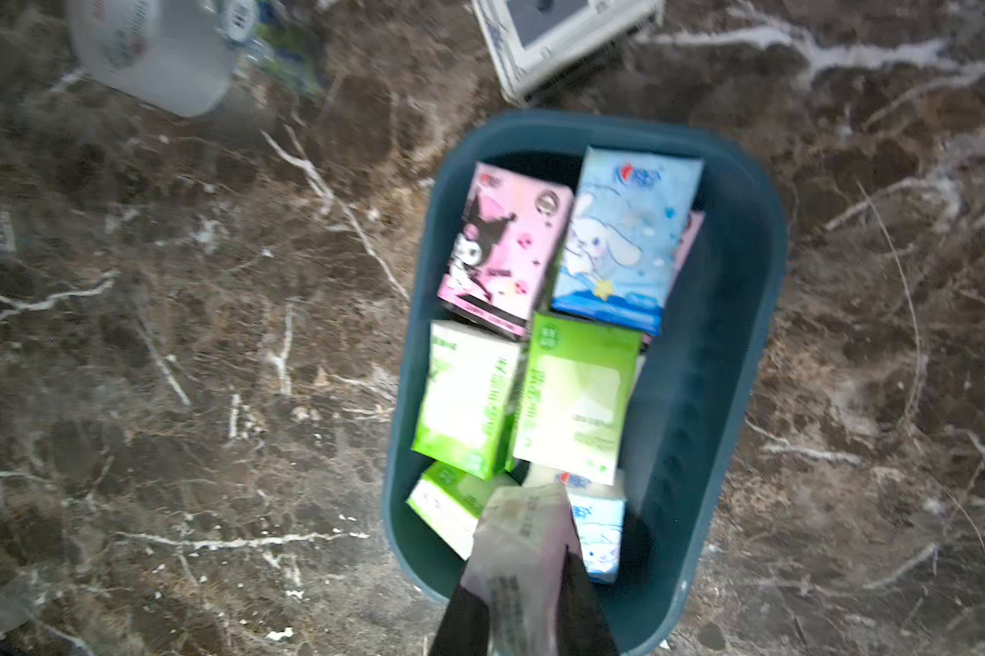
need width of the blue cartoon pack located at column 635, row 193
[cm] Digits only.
5.0
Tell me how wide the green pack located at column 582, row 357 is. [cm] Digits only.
5.1
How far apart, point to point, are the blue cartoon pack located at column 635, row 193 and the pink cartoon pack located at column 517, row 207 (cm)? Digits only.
5.5
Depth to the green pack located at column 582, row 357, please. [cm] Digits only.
18.6
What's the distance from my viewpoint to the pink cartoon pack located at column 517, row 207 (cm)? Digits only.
18.8
